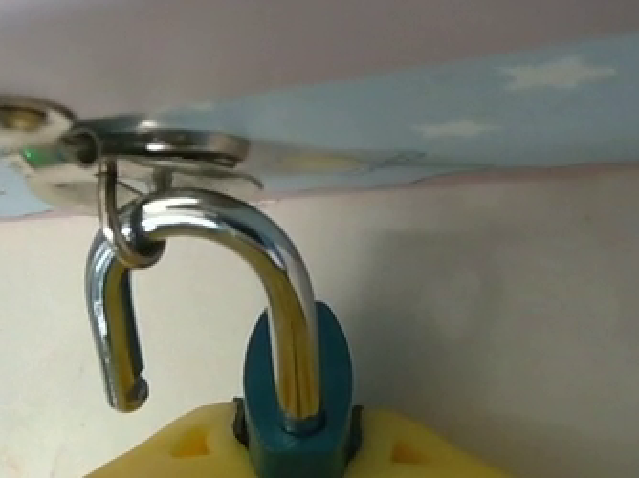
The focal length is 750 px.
Measured in 3D, the distance from point (400, 456) to point (372, 171) is 0.03 m.
By my estimate, the padlock seen at (297, 392) is 0.07 m from the camera.
Point (372, 171) appears at a camera distance of 0.09 m.
The camera is separated from point (523, 331) by 0.09 m.
The estimated distance from the padlock seen at (297, 392) to point (626, 182) is 0.05 m.
Point (381, 310) lies at a distance from point (121, 385) of about 0.03 m.
